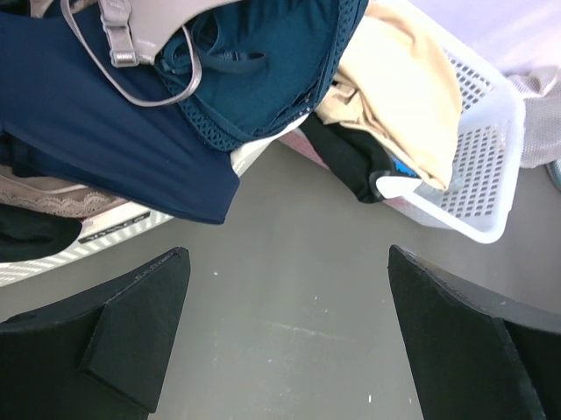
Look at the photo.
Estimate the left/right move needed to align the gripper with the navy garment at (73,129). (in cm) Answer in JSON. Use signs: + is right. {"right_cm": -10.6}
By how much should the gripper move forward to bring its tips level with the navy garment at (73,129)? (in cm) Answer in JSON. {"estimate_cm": 5.6}
